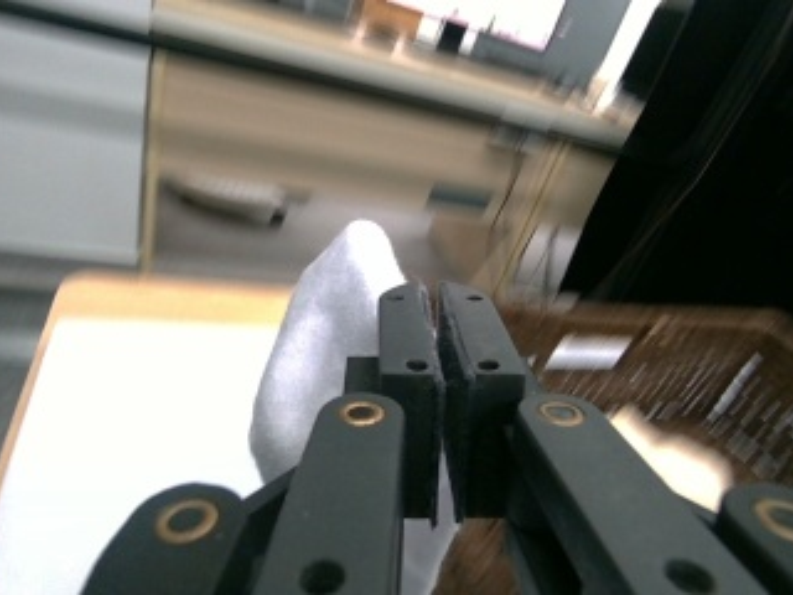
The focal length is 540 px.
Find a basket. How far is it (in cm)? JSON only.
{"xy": [737, 380], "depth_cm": 50.0}
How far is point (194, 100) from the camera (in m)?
1.330
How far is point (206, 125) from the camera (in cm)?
137.5
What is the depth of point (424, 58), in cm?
157.3
